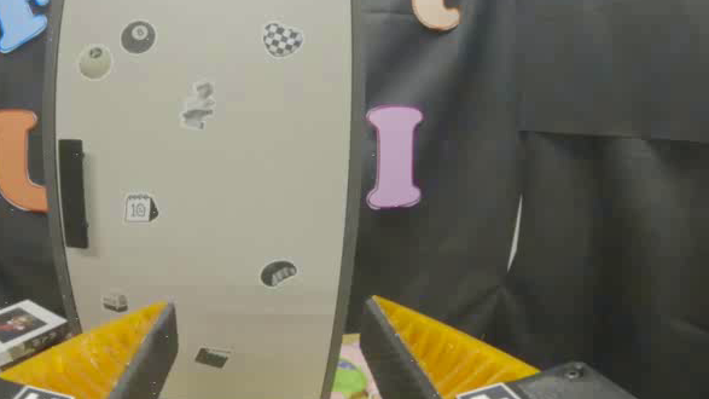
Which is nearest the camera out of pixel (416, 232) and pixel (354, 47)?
pixel (354, 47)
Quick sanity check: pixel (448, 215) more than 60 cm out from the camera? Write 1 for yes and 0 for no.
1
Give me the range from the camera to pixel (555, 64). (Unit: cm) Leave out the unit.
85.7
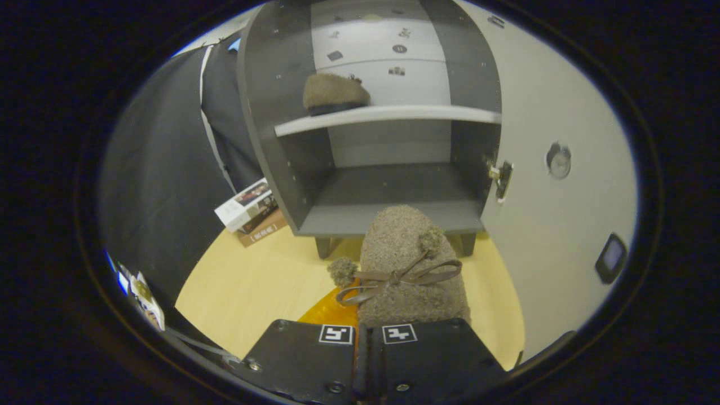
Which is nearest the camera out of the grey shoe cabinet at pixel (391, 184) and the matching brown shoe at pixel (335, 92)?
matching brown shoe
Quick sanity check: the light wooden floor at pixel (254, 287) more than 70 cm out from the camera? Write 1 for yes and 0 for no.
0
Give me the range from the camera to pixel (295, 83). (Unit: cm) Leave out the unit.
27.7
